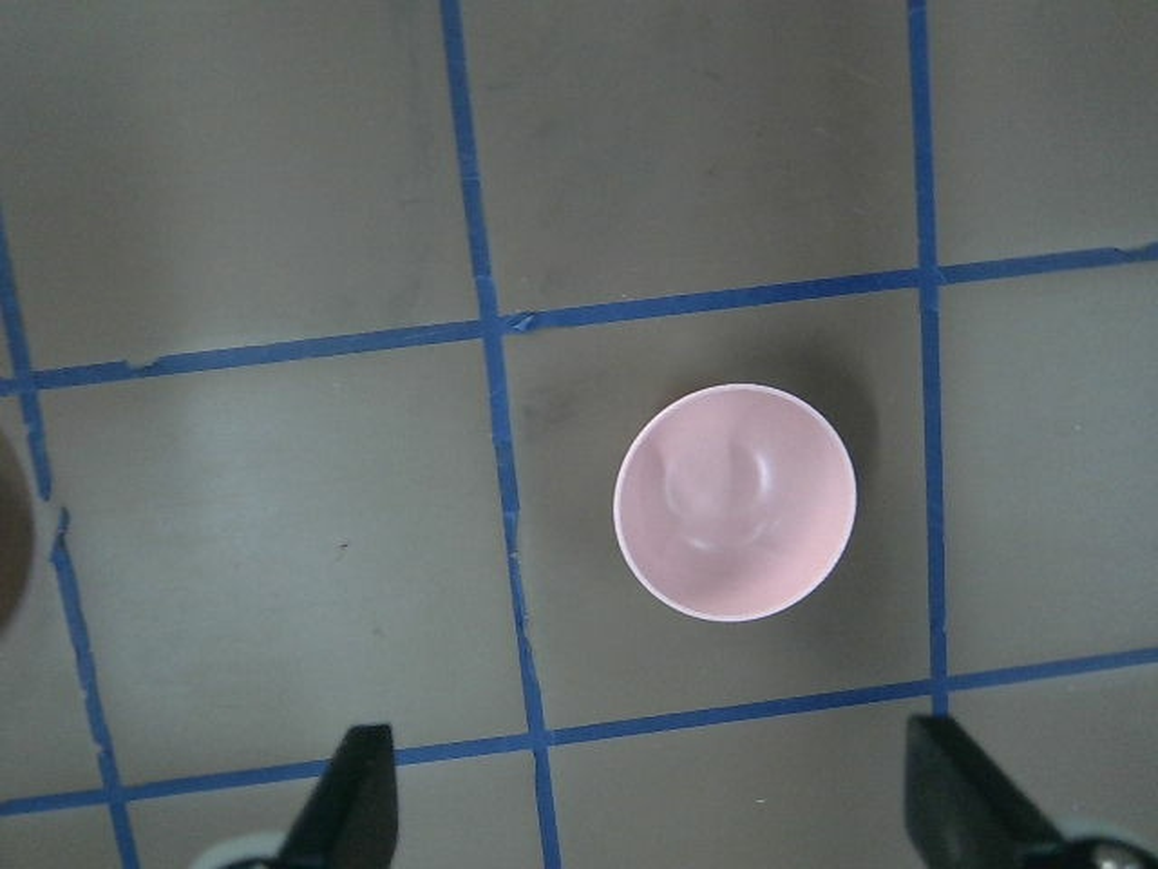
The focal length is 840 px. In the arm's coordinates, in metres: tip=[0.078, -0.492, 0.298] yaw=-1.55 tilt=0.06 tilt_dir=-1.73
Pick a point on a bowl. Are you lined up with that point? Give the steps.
Bowl: pixel (737, 480)
Going straight down, the gripper lands at: (577, 481)
Error right in the picture ≈ 0.086 m
Error up in the picture ≈ -0.001 m
Picture right, in the arm's axes = (cos(yaw), sin(yaw)) = (cos(-1.55), sin(-1.55)) = (0.021, -1.000)
Picture up, in the arm's axes = (-sin(yaw), cos(yaw)) = (1.000, 0.021)
Move = error right × picture right + error up × picture up = 0.086 × (0.021, -1.000) + (-0.001) × (1.000, 0.021) = (0.001, -0.086) m
Goal = tip + move = (0.078, -0.492) + (0.001, -0.086) = (0.079, -0.578) m
Length of the move = √(0.001² + (-0.086)²) = 0.086 m
Lined up (within 0.02 m)? 0.086 ≥ 0.02, so no
